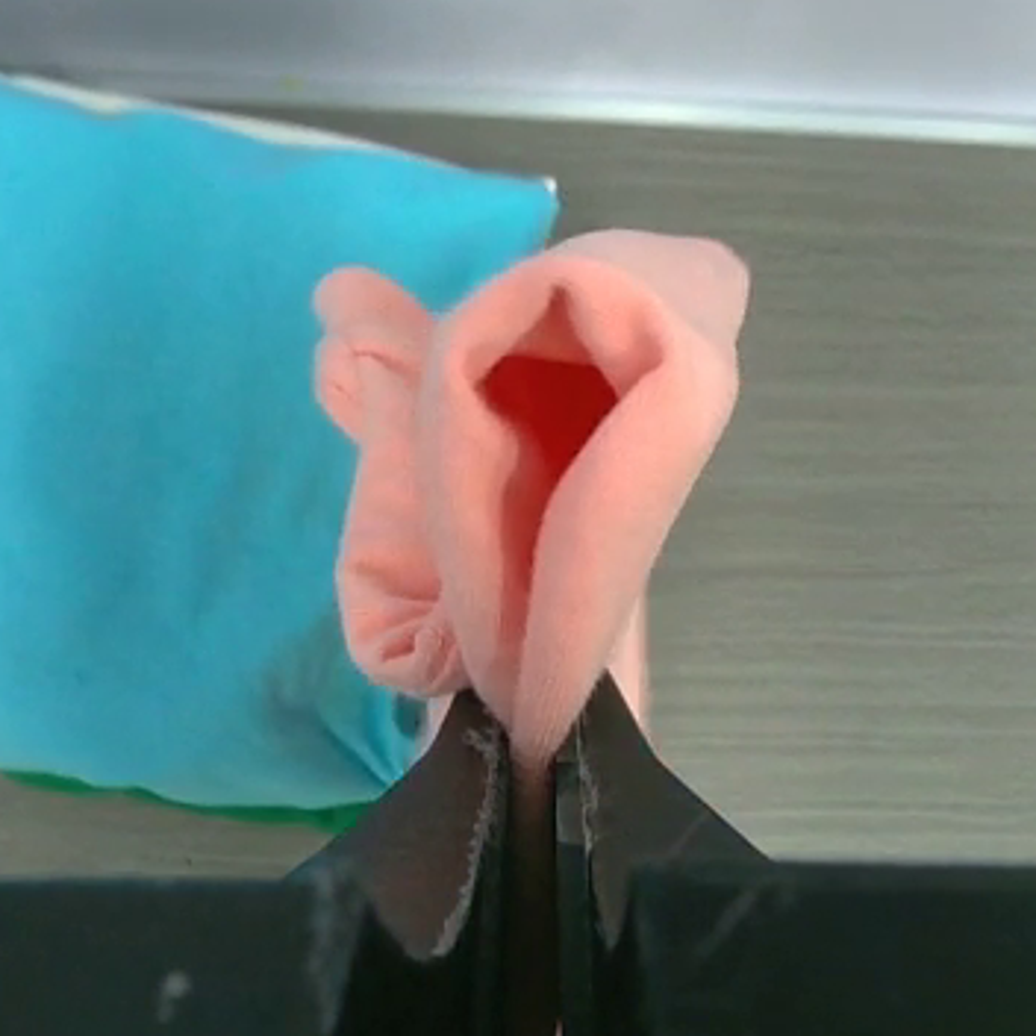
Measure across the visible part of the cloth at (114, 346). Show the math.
Physical size: about 19.2 cm
Endpoints: (31, 771), (160, 112)
Size in the image = sqrt((160 - 31)^2 + (771 - 112)^2) = 672 px
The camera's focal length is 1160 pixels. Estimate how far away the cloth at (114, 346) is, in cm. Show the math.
Distance from the camera = focal length * physical size / size in the image = 1160 * 19.2 / 672 = 33.1 cm
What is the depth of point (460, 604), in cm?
12.3
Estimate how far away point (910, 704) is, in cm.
46.1
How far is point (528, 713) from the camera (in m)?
0.11
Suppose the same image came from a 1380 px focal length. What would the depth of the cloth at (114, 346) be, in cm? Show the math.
Distance from the camera = focal length * physical size / size in the image = 1380 * 19.2 / 672 = 39.4 cm
